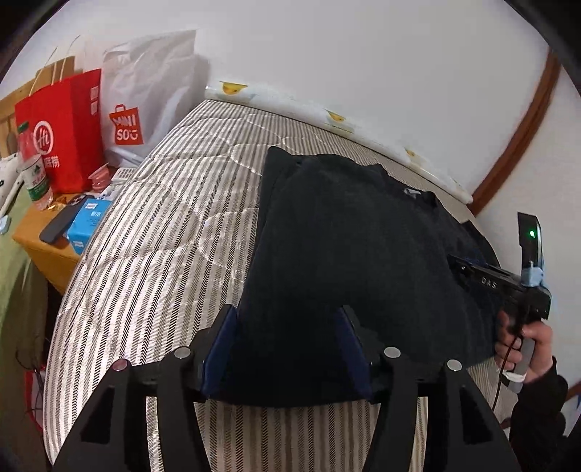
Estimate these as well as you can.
dist the white bag at (x=145, y=98) to the striped mattress at (x=153, y=232)? (in meters) No need to be exact. 0.36 metres
Straight-line distance, the surface at (x=453, y=148) to the surface at (x=224, y=251)? (in meters) No need to be exact. 0.75 metres
camera distance: the striped mattress at (x=153, y=232) less than the white bag at (x=145, y=98)? Answer yes or no. yes
The surface at (x=360, y=162) is less than 0.3 metres from camera, true? Answer yes or no. no
